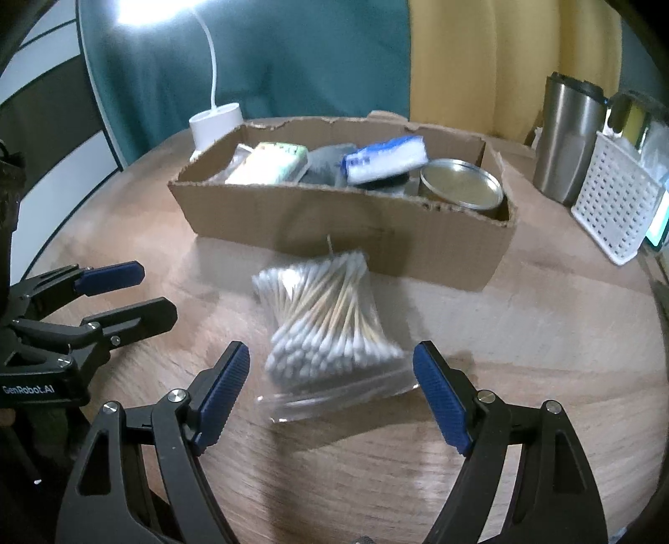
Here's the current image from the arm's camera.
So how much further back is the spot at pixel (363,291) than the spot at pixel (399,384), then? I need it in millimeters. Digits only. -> 31
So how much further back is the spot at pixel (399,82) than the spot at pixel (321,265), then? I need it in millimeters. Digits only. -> 206
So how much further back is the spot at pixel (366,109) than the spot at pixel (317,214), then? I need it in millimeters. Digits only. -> 271
